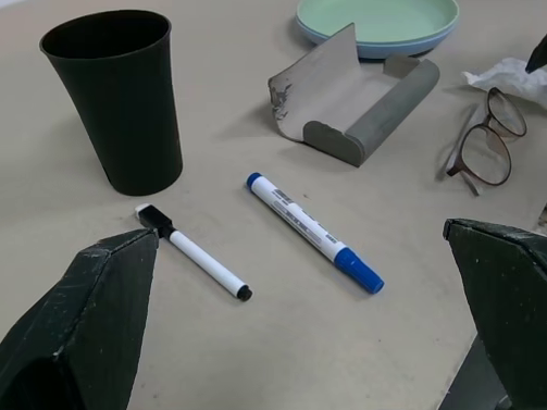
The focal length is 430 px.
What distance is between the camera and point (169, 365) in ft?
0.729

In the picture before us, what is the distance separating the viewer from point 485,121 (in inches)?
13.69

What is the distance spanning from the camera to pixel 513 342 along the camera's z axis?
80 millimetres

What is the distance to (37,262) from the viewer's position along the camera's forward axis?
27.2cm

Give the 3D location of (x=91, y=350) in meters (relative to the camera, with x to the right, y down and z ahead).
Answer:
(-0.028, 0.023, 0.066)

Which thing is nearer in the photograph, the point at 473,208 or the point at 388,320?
the point at 388,320

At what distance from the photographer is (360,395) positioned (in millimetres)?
212

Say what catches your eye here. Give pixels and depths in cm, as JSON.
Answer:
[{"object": "blue plate", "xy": [406, 48], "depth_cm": 44.9}]

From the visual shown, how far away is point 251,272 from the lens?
265 mm

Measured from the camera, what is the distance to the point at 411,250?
0.277 m

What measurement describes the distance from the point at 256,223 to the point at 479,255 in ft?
0.686

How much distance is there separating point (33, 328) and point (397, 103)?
35.6cm

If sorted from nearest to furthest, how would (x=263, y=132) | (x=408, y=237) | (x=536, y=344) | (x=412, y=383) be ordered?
(x=536, y=344), (x=412, y=383), (x=408, y=237), (x=263, y=132)

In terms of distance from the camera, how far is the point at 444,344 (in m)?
0.231

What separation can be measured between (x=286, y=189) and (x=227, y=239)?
0.206ft

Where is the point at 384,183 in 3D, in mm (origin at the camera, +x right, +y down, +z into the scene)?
(83, -16, 322)

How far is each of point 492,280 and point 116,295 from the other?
0.073 metres

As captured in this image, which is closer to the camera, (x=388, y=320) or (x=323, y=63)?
(x=388, y=320)
